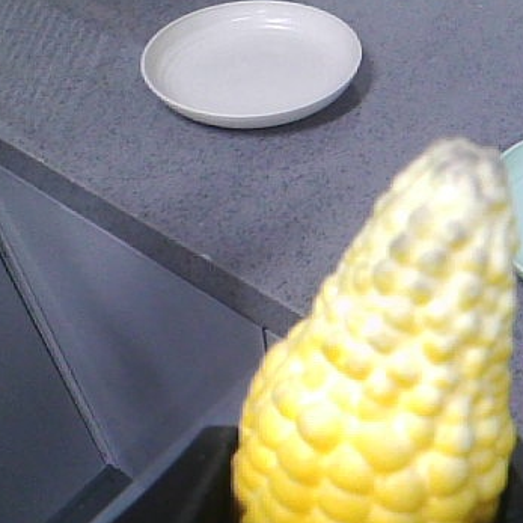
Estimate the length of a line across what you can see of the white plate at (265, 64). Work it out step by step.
Real size ≈ 19.7 cm
Edge pixels: (140, 64), (359, 64)
Size in pixels = 359 − 140 = 219 px
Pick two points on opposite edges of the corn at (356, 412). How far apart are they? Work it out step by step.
Real size ≈ 3.8 cm
Edge pixels: (246, 399), (514, 432)
Size in pixels = √((514 − 246)² + (432 − 399)²) = 270 px
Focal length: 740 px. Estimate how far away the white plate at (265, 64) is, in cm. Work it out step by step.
Distance = focal length × real size / size in pixels = 740 × 19.7 / 219 = 66.6 cm
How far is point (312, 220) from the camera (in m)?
0.568
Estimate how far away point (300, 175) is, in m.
0.604
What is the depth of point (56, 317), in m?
0.916
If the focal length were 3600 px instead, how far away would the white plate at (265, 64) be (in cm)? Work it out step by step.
Distance = focal length × real size / size in pixels = 3600 × 19.7 / 219 = 323.8 cm
